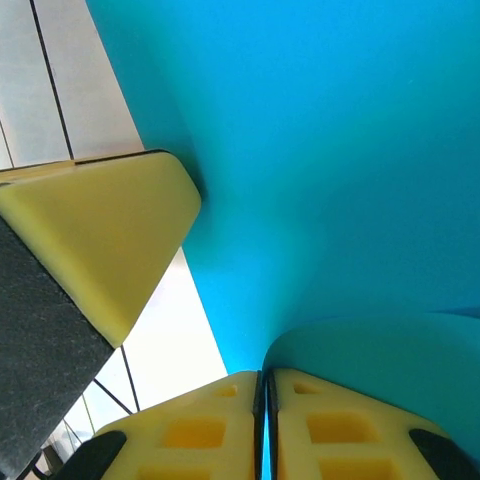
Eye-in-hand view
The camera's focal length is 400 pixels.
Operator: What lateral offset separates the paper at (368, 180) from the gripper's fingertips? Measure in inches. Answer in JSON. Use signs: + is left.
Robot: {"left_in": -0.6}
